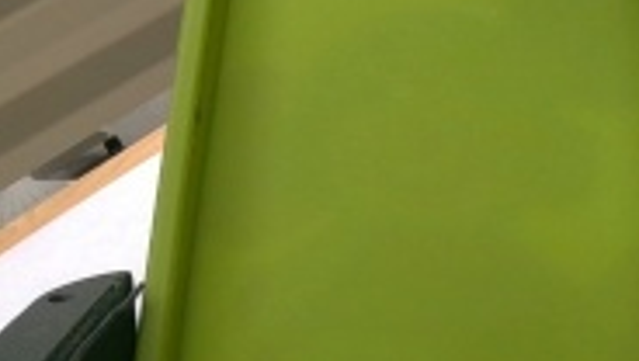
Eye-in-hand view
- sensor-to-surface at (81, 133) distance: 58.7 inches
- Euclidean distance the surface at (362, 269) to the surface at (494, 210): 0.7 inches
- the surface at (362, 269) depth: 3.8 inches
